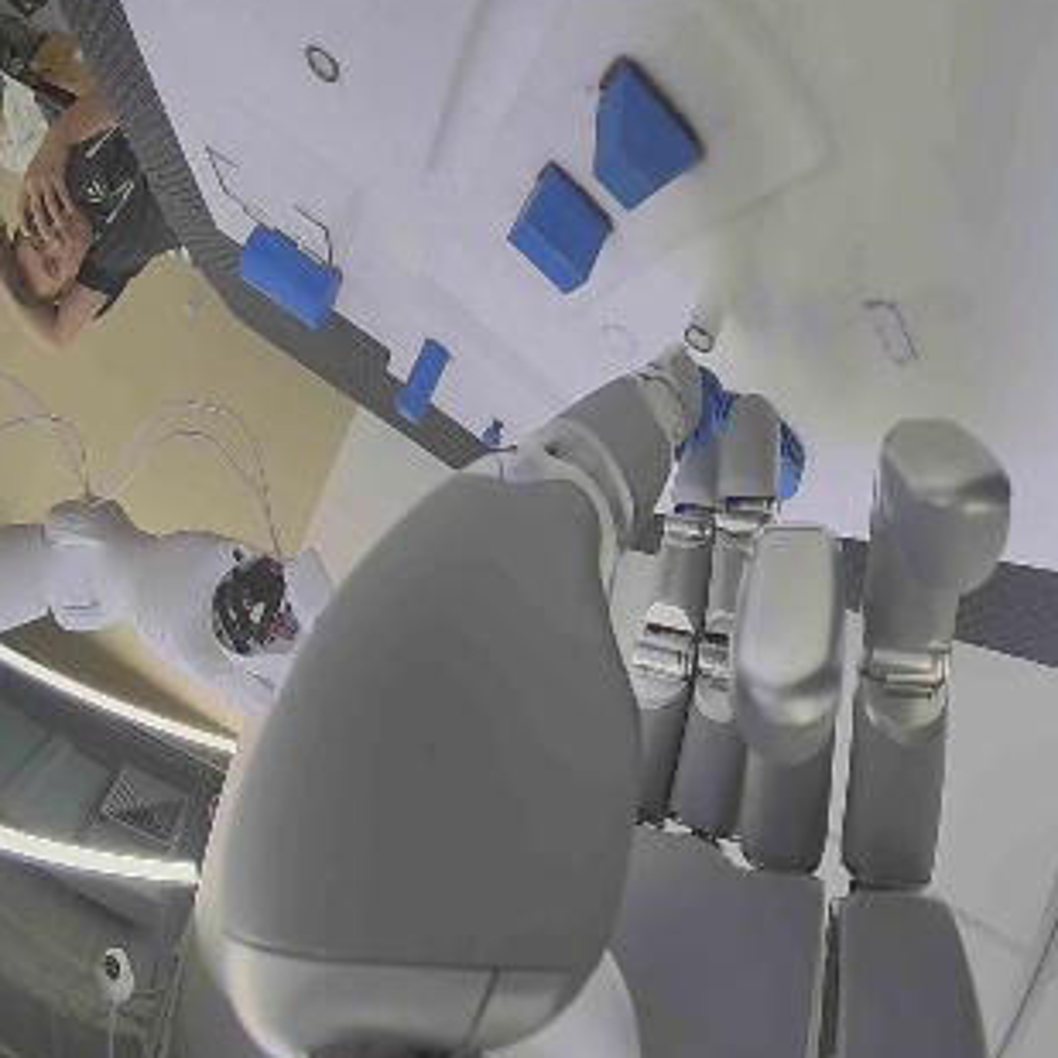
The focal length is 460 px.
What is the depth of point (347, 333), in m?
0.390
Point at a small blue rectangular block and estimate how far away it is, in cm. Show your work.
Pixel: (563, 227)
Opposite edges: (529, 197), (594, 262)
Size in the image = √((594 - 529)² + (262 - 197)²) = 92 px
Physical size ≈ 2.2 cm
Depth = focal length · physical size / size in the image = 460 · 2.2 / 92 = 11.0 cm
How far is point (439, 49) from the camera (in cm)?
8.3
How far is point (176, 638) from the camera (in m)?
0.291
